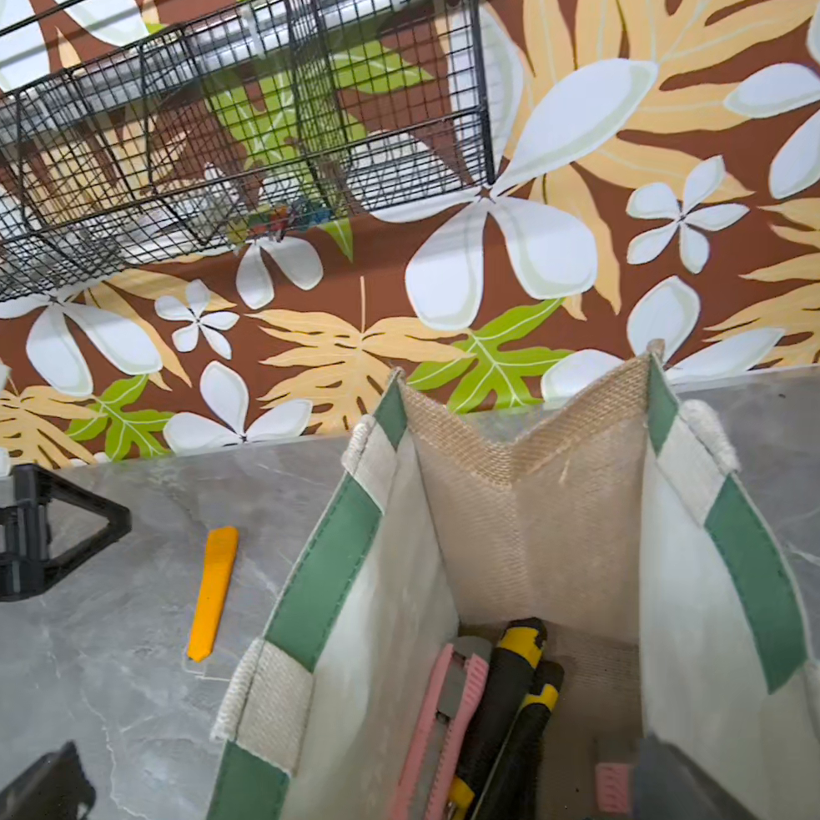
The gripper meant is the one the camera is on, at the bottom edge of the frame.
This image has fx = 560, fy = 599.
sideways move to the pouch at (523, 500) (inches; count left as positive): -3.5
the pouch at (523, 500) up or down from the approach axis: down
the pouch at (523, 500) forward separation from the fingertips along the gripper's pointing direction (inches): 7.3
